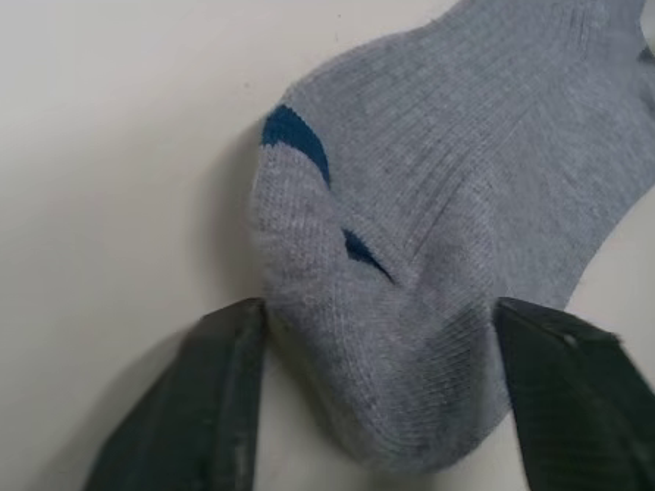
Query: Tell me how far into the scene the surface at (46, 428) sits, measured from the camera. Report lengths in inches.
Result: 3.1 in
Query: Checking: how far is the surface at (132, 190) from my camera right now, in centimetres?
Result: 9.6 cm
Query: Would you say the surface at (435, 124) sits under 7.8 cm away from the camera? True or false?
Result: False
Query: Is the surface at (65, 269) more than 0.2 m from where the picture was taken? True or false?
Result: False
